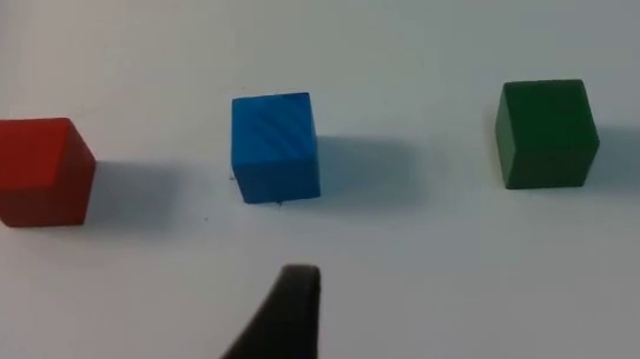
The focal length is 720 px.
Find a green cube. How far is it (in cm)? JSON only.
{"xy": [545, 133], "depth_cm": 42.3}
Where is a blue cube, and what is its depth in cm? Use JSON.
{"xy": [275, 147], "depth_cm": 42.4}
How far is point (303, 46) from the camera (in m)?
0.54
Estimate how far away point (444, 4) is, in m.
0.56
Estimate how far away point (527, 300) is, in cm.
41.5
